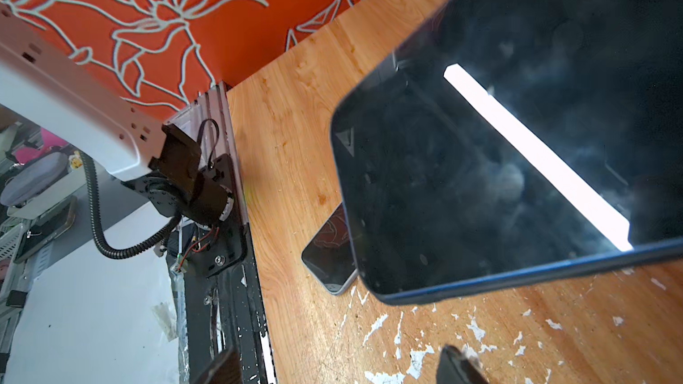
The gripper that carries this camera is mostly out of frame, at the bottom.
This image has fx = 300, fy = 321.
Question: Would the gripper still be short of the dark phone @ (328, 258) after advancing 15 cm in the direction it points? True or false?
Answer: true

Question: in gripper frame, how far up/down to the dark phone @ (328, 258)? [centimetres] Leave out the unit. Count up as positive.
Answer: -14.0

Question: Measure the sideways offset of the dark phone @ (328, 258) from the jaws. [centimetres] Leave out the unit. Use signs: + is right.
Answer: -0.8

